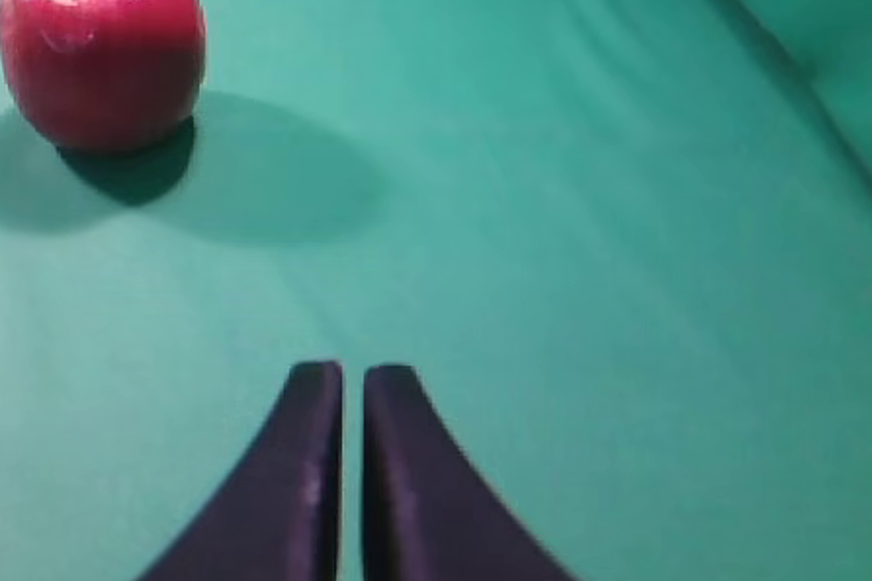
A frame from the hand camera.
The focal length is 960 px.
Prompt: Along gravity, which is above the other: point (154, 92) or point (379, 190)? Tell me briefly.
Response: It's point (154, 92).

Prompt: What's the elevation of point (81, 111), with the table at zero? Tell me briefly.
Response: Its height is 32 mm.

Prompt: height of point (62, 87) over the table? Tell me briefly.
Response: It's 41 mm up.

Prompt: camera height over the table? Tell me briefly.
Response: It's 232 mm up.

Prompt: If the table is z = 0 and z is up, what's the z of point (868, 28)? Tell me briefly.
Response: Its height is 52 mm.

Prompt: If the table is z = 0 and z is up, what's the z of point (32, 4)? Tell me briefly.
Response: It's 65 mm up.

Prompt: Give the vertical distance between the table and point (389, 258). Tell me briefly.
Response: It's 0 mm up.

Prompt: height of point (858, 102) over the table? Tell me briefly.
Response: Its height is 25 mm.

